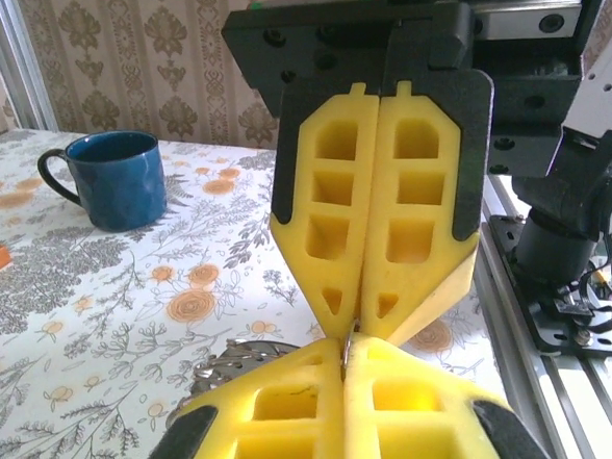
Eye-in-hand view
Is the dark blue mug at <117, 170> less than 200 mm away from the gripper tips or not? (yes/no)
no
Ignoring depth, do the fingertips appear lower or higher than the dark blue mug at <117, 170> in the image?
lower
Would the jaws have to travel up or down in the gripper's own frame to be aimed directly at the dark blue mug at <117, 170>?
down
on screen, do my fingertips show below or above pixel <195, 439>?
above
